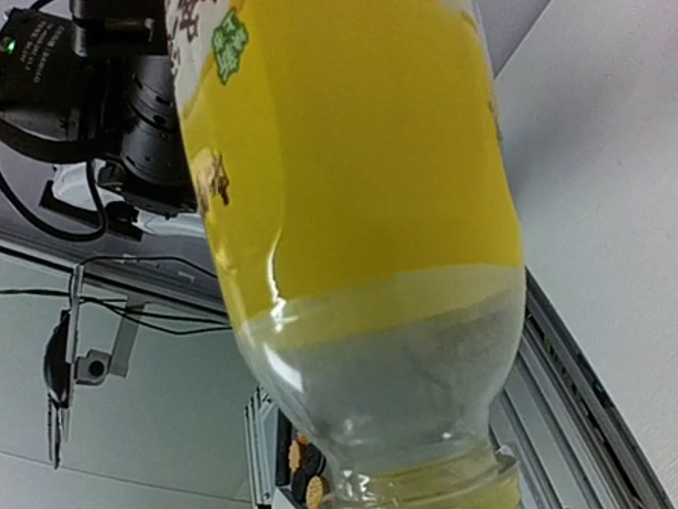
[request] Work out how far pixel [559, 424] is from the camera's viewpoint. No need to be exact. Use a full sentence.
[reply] The camera is separated from pixel [559, 424] by 348 mm.
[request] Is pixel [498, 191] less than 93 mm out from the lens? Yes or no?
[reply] Yes
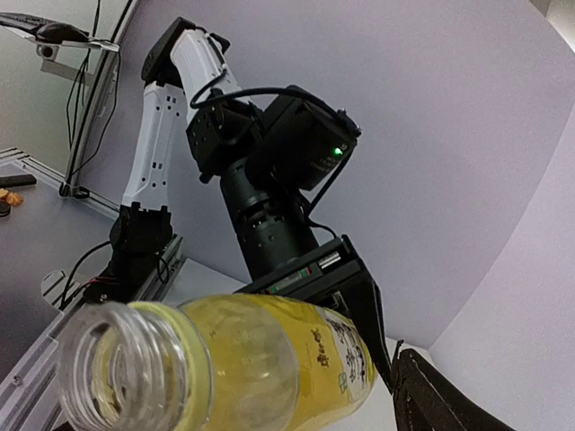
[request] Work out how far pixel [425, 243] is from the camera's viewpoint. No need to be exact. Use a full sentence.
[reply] The camera is separated from pixel [425, 243] by 690 mm.
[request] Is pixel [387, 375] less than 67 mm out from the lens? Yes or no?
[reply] No
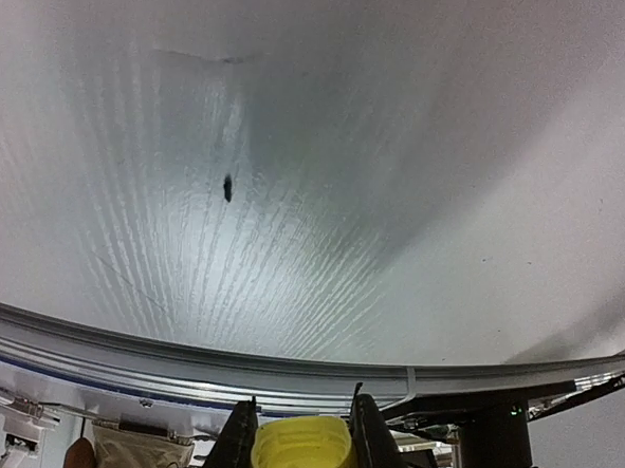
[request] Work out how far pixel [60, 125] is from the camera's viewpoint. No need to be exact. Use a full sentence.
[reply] The camera is separated from pixel [60, 125] by 61 mm.
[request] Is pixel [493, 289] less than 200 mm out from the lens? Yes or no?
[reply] Yes
